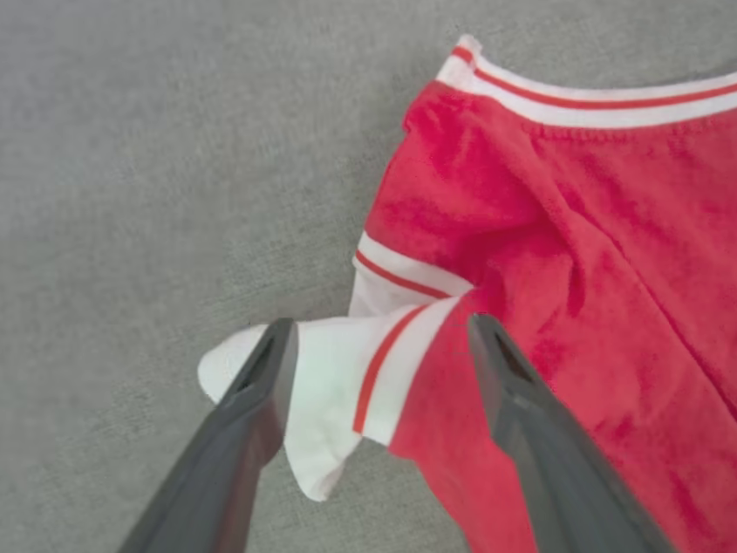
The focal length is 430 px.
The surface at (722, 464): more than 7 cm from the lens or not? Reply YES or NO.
YES
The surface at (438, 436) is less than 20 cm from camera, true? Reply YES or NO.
YES
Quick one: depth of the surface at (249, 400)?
I'd estimate 7.8 cm.
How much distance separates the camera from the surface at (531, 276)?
Its depth is about 13.7 cm.
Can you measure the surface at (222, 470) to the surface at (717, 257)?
Somewhere around 19.7 cm.
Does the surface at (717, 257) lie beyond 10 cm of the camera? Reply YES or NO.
YES
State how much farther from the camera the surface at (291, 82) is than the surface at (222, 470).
11.9 cm, approximately.
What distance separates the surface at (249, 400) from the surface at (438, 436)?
Close to 7.0 cm.
